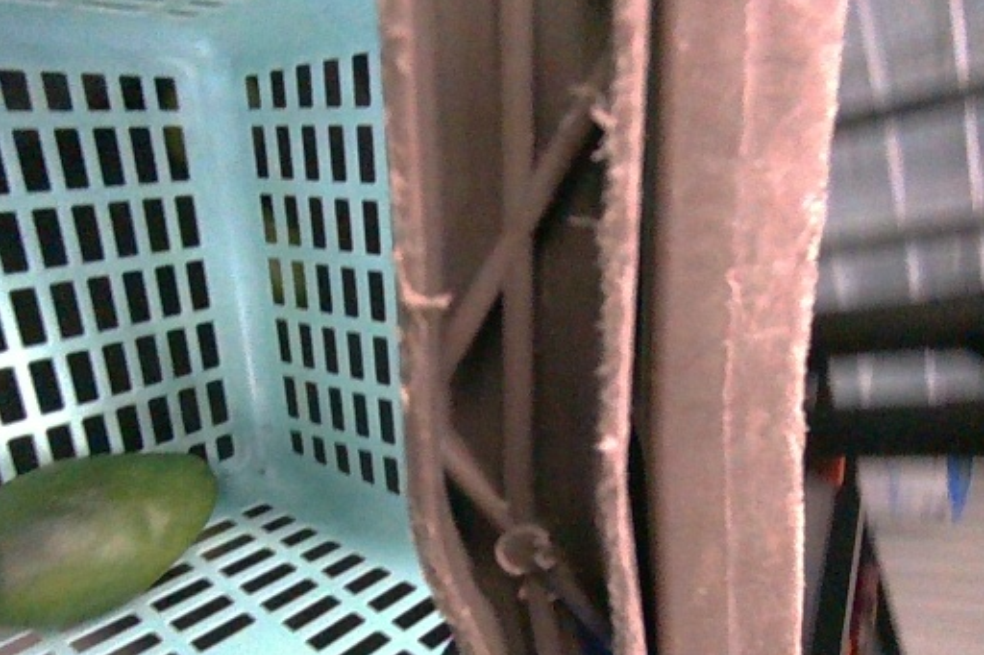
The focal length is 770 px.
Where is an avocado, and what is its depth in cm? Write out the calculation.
Pixel: (77, 536)
Edges: (54, 464), (109, 611)
Size in the image = √((109 - 54)² + (611 - 464)²) = 157 px
Physical size ≈ 6.1 cm
Depth = focal length · physical size / size in the image = 770 · 6.1 / 157 = 29.9 cm
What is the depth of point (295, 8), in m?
0.270
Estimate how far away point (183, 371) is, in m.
0.336
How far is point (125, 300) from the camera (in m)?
0.311
